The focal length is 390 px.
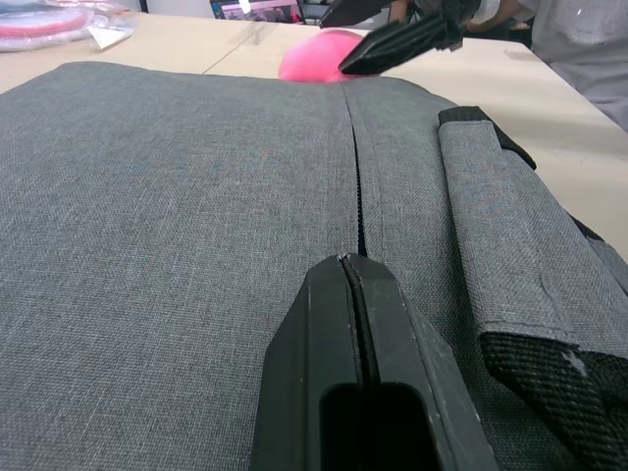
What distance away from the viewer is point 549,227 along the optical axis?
0.109m

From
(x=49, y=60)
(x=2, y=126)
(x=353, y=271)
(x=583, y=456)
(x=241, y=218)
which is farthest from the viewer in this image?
(x=49, y=60)

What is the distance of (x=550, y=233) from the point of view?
0.349 ft

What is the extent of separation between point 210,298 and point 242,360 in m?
0.019

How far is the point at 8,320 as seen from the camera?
93 millimetres

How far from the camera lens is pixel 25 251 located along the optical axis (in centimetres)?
10.6

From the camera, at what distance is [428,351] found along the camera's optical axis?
0.065m

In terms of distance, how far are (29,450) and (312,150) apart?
11.3 cm

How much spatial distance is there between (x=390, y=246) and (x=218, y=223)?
51 mm

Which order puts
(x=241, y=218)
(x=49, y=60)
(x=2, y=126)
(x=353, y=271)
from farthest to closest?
(x=49, y=60)
(x=2, y=126)
(x=241, y=218)
(x=353, y=271)

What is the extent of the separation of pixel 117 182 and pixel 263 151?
51mm

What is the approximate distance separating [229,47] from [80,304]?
0.473 m

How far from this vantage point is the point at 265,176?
134mm

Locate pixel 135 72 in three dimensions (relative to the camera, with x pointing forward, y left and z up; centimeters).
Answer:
(21.6, 10.1, 9.2)

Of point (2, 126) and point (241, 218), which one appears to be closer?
point (241, 218)

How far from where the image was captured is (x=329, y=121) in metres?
0.156

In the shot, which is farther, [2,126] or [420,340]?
[2,126]

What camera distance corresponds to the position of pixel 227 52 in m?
0.475

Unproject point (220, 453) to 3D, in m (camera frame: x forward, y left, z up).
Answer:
(0.076, 0.019, -0.043)

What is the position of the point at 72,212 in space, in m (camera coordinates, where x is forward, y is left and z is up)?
(0.116, 0.074, 0.007)

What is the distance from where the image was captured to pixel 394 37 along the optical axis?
0.257 metres

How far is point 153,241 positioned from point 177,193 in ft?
0.070

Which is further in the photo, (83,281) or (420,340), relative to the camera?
(83,281)
